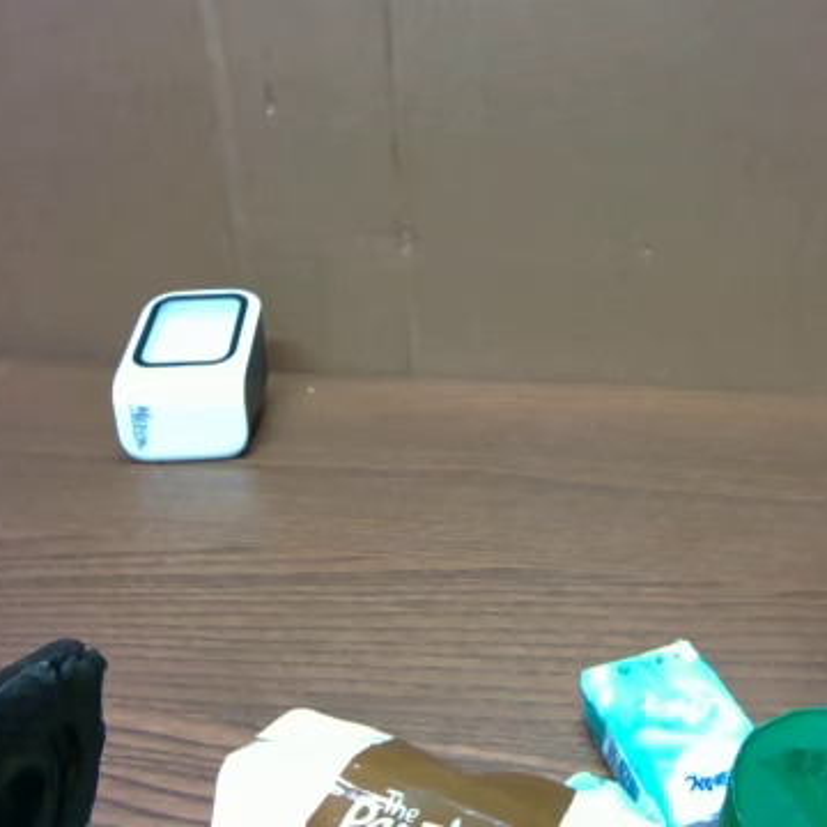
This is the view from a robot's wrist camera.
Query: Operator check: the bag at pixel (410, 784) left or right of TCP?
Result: Left.
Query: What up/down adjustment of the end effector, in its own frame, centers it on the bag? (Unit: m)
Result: 0.134 metres down.
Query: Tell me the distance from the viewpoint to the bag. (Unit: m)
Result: 0.235 metres.
